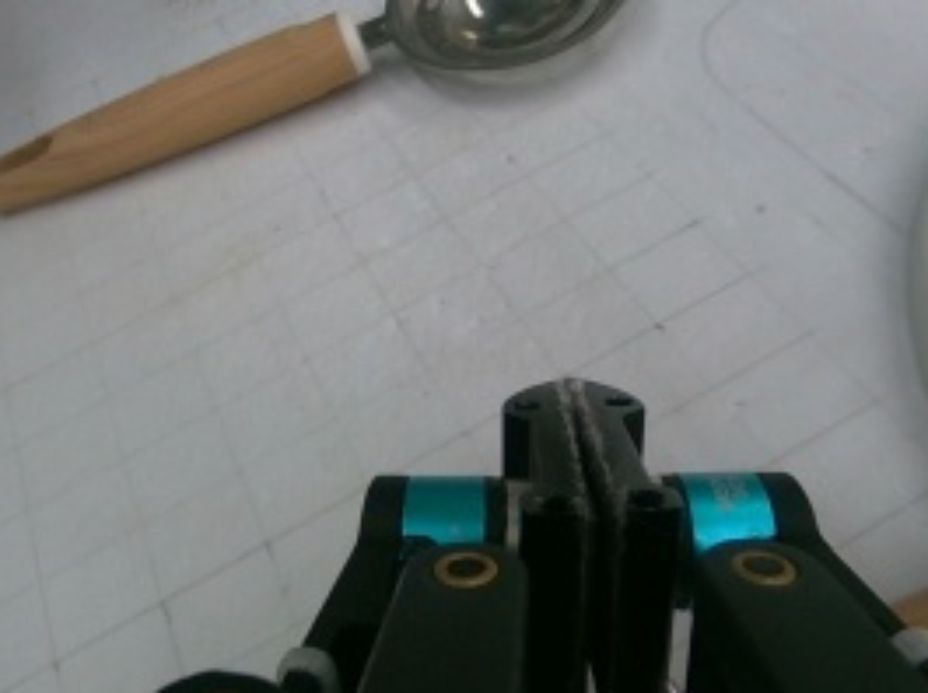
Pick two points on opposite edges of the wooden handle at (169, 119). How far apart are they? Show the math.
Real span ≈ 2.0 cm
Edge pixels: (155, 84), (182, 152)
Apparent span = √((182 − 155)² + (152 − 84)²) = 73 px
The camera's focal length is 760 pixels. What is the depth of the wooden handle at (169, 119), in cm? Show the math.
Depth = focal length × real span ÷ apparent span = 760 × 2.0 ÷ 73 = 20.8 cm
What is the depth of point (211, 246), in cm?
20.6
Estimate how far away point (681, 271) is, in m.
0.17
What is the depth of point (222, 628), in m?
0.15
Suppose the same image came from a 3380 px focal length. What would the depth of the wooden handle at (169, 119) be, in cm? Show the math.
Depth = focal length × real span ÷ apparent span = 3380 × 2.0 ÷ 73 = 92.6 cm
